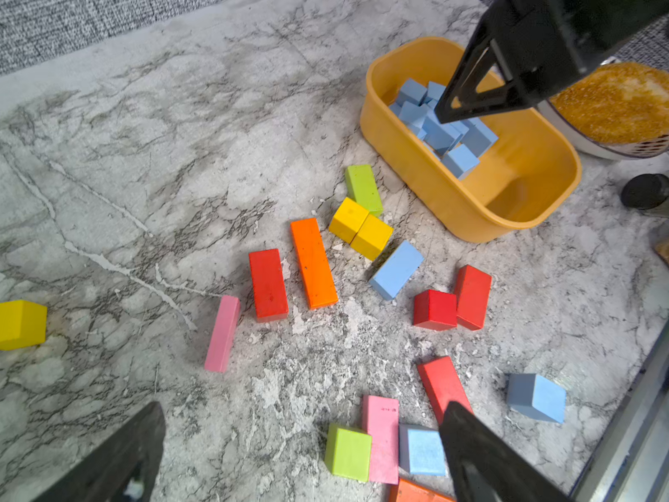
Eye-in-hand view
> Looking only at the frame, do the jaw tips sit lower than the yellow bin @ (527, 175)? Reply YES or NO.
YES.
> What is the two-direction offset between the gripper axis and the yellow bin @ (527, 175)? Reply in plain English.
286mm to the right and 13mm up, then it's aligned.
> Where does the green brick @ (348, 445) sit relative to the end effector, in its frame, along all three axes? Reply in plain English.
Should be 39mm to the right, 131mm down and 69mm forward.
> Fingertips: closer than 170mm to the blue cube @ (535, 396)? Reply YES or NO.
NO.
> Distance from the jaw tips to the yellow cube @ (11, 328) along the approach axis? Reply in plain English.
About 107mm.
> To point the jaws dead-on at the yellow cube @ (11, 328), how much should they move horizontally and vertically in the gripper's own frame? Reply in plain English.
The in-plane displacement from the gripper axis to the yellow cube @ (11, 328) amounts to 221mm to the left and 57mm down.
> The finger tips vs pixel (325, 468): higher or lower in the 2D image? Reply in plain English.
The finger tips are higher in the 2D image.
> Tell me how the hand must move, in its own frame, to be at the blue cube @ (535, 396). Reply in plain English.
Measured from the fingertips in the gripper's frame, the blue cube @ (535, 396) lies 208mm to the right, 126mm down and 105mm forward.
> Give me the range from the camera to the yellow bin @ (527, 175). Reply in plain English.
I'd estimate 351mm.
